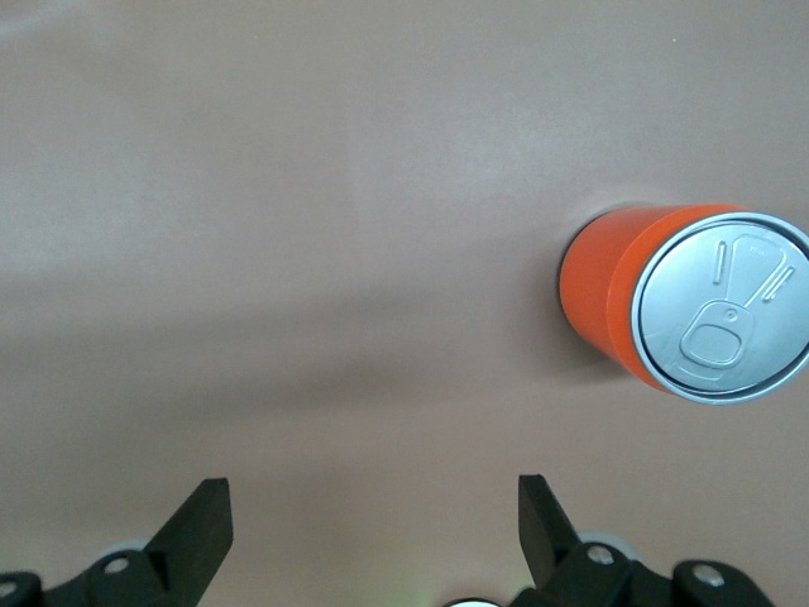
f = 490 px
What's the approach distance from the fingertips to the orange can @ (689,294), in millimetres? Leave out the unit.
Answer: 253
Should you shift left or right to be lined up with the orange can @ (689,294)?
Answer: right
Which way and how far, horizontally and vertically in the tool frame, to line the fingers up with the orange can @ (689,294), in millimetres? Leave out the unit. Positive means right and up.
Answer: 252, 40
